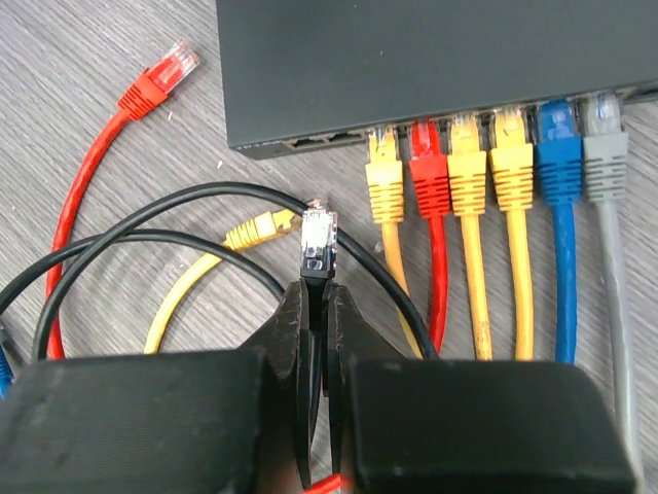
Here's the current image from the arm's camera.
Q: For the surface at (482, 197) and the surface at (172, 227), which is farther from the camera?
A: The surface at (172, 227).
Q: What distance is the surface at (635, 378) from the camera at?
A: It's about 6 inches away.
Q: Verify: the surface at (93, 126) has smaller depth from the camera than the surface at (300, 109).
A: No
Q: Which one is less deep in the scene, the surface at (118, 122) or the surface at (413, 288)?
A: The surface at (413, 288), by the look of it.
